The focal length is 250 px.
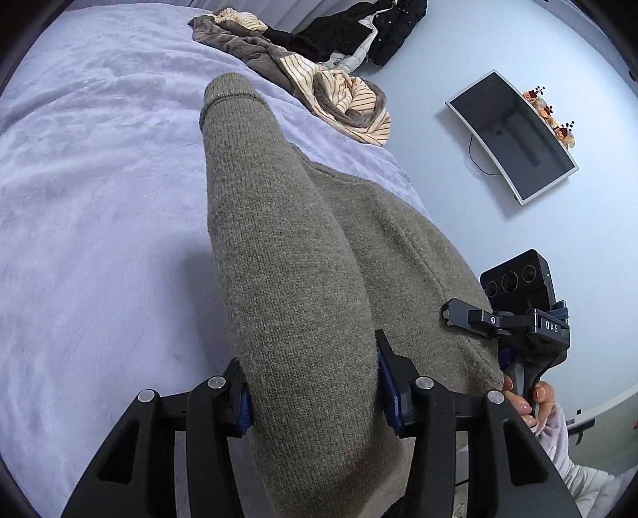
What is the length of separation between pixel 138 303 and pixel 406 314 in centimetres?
21.2

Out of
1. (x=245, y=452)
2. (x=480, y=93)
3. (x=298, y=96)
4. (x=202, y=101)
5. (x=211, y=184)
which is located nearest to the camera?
(x=211, y=184)

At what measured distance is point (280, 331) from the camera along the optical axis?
78 mm

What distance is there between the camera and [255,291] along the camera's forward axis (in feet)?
0.266

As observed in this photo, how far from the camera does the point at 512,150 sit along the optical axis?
0.858 m

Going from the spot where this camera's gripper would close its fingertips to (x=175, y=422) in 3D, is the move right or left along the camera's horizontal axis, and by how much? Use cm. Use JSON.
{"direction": "left", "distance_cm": 4.9}

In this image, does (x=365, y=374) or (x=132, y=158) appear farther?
(x=132, y=158)

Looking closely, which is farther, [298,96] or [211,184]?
[298,96]

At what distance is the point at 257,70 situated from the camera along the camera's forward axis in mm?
453

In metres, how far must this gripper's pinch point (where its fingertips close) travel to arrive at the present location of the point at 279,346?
0.057

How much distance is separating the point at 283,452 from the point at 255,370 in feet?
0.104

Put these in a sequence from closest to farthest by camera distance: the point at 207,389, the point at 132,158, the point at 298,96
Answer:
the point at 207,389 < the point at 132,158 < the point at 298,96

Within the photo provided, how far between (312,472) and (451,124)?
162.2cm

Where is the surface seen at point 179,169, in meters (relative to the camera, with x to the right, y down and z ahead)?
(-0.174, -0.125, 0.247)

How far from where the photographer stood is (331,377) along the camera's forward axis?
0.076 meters

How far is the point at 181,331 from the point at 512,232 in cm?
141.8

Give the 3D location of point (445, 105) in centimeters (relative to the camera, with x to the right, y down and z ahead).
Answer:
(76.5, -102.7, 111.4)

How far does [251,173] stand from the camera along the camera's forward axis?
0.292 ft

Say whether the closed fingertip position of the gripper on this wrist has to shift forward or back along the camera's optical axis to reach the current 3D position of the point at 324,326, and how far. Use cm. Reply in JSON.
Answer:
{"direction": "back", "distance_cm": 4.9}

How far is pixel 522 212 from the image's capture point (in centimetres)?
94.0

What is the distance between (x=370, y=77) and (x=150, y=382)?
2123mm

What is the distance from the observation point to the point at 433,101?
3.817 feet

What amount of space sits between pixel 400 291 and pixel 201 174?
0.875ft

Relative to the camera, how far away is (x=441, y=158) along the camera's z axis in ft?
4.017

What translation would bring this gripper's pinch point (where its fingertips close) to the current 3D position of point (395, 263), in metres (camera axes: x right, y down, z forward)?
(0.050, -0.040, 0.031)

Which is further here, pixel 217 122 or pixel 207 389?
pixel 217 122

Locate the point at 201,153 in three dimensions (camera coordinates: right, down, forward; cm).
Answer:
(-16.2, -16.0, 27.5)
